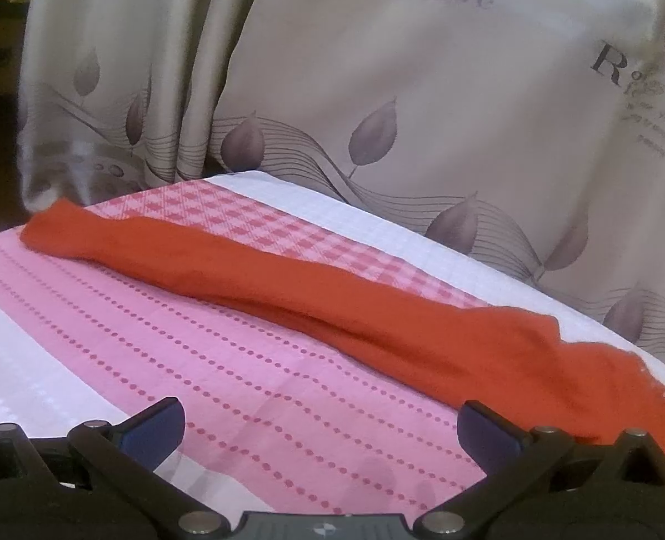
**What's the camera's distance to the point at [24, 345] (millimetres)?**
155 millimetres

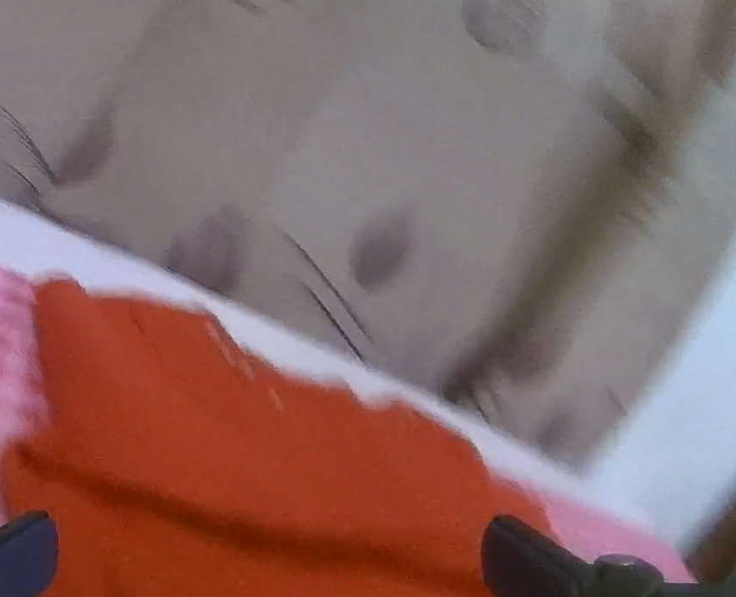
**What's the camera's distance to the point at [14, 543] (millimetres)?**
105 millimetres

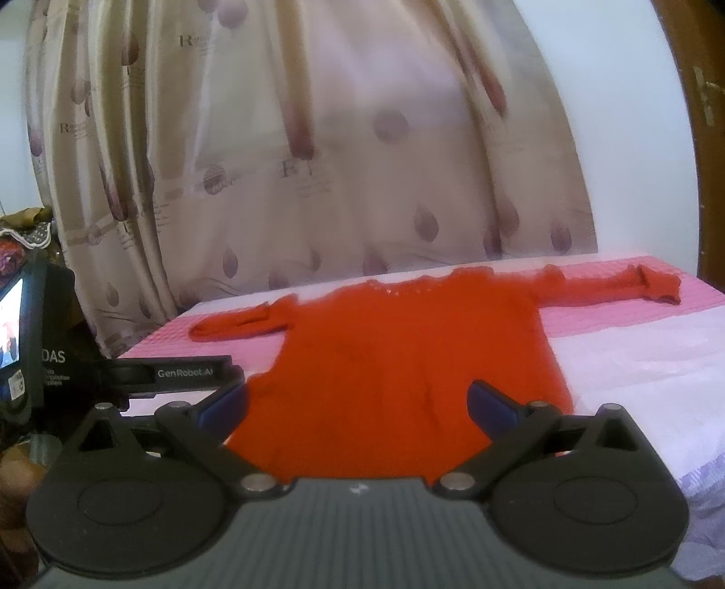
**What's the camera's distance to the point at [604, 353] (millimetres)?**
341 millimetres

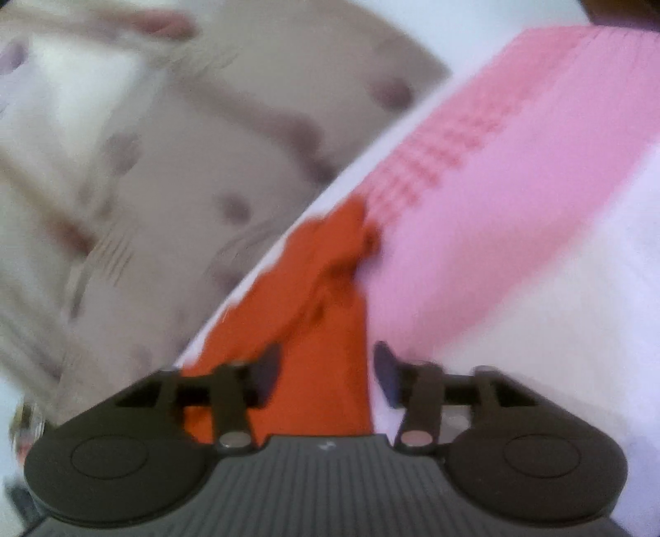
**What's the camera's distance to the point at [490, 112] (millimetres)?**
256 millimetres

